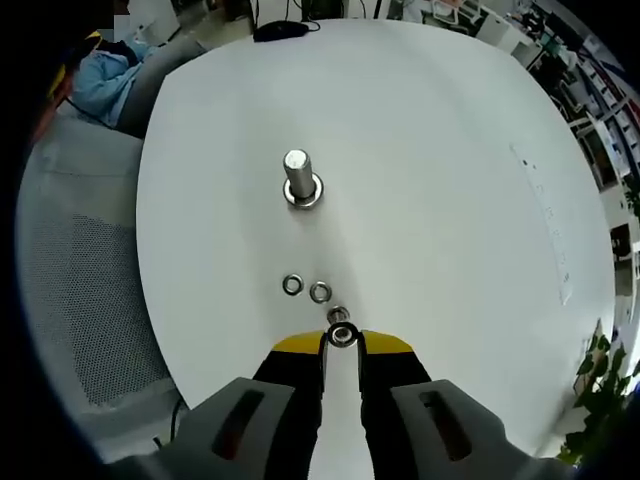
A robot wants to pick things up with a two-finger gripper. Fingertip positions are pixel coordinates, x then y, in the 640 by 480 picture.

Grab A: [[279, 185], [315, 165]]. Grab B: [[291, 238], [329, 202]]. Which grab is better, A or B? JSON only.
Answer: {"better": "A", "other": "misses"}

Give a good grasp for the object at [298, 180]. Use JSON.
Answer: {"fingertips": [[276, 186], [325, 174]]}

